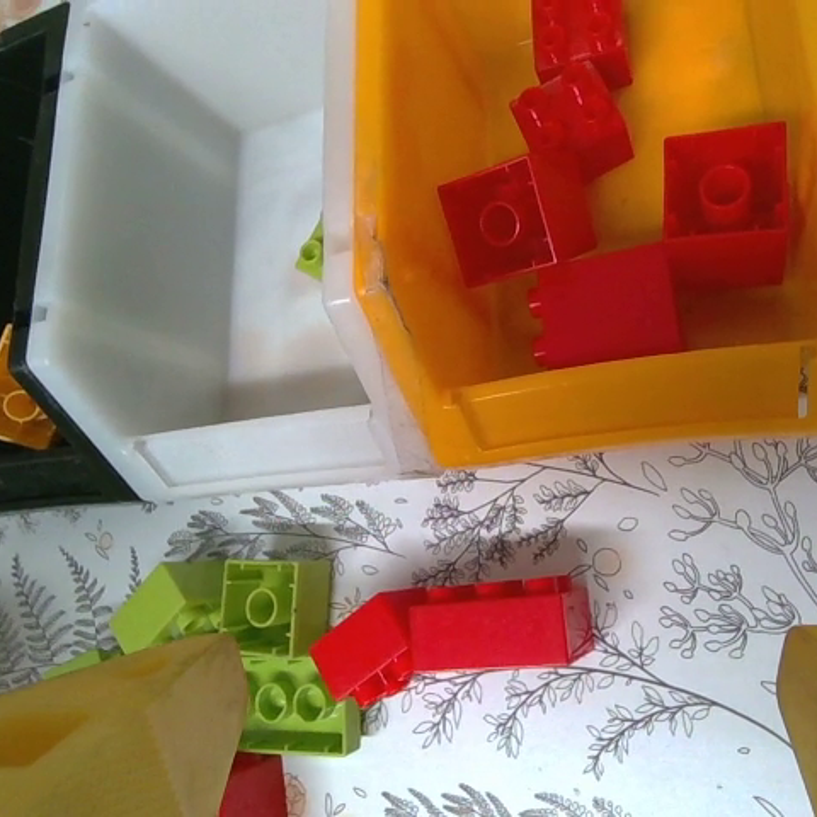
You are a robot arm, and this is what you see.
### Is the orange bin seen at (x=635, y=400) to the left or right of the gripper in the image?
Right.

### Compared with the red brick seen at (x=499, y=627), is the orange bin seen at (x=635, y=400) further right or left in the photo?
Right.

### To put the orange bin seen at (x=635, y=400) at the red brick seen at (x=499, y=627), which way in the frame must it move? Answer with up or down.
Down.

